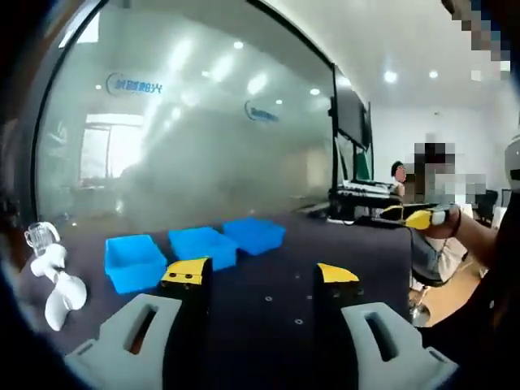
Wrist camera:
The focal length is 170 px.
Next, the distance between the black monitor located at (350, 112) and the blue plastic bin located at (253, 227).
Approximately 0.778 meters.
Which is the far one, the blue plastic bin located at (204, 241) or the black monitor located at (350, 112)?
The black monitor sits farther back.
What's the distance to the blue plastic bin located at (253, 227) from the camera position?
The camera is 0.543 meters from the blue plastic bin located at (253, 227).
